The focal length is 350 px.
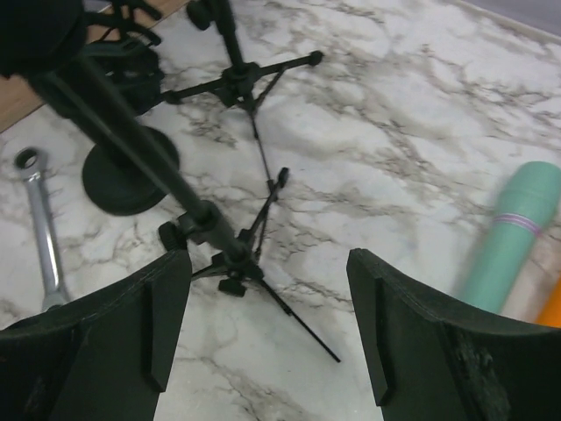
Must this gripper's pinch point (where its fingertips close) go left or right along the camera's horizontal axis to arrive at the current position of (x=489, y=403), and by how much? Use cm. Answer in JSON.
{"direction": "right", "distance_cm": 4.0}

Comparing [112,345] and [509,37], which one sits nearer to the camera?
[112,345]

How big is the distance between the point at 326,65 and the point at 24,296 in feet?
1.38

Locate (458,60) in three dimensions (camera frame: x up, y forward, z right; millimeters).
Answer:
(179, 402, 208)

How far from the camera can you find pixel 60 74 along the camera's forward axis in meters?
0.09

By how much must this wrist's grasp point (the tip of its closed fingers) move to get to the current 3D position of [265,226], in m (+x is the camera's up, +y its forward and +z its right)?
(0.005, 0.197, -0.012)

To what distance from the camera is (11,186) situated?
40.3cm

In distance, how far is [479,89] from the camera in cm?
38.4

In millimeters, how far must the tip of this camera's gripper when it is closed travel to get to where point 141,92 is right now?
162

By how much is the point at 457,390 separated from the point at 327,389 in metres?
0.25

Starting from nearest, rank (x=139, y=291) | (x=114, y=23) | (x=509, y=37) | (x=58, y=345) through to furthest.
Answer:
(x=58, y=345) → (x=139, y=291) → (x=114, y=23) → (x=509, y=37)

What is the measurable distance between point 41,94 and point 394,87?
347mm

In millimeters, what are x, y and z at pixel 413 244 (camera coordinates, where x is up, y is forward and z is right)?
(-30, 326, 124)

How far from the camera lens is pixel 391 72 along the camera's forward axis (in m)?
0.41

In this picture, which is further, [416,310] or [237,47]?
[237,47]

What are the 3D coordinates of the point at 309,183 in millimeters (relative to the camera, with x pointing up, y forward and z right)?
(30, 362, 28)

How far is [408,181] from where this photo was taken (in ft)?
1.15

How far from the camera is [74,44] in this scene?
79mm

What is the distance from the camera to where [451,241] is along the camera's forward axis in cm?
32.3

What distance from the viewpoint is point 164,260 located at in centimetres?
12.6

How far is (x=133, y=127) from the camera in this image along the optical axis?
4.38 inches

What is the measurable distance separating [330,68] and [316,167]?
0.455 ft

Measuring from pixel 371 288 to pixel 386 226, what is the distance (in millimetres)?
231

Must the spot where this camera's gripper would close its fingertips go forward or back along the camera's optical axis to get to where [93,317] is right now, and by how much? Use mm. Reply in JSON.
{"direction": "back", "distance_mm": 71}

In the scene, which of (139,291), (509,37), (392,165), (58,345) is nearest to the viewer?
(58,345)

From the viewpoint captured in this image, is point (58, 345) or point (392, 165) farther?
point (392, 165)

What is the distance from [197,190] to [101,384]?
12.09 inches
